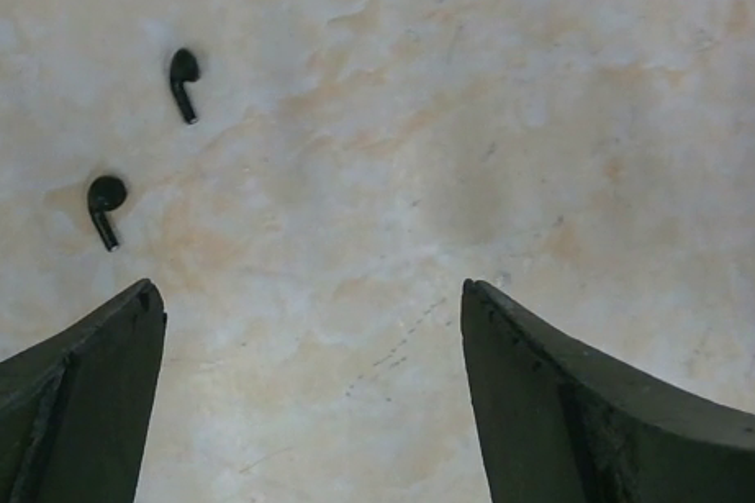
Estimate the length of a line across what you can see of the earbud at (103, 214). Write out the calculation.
Actual span ~ 2.7 cm
Edge pixels: (100, 236), (110, 176)
Apparent span = sqrt((110 - 100)**2 + (236 - 176)**2) = 61 px
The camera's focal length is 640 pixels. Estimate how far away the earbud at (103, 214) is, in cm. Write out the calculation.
Depth = focal length * actual span / apparent span = 640 * 2.7 / 61 = 28.3 cm
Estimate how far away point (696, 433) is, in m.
0.064
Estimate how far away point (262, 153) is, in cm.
29.7
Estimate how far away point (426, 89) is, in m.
0.312
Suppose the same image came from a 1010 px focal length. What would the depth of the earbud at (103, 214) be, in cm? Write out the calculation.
Depth = focal length * actual span / apparent span = 1010 * 2.7 / 61 = 44.7 cm
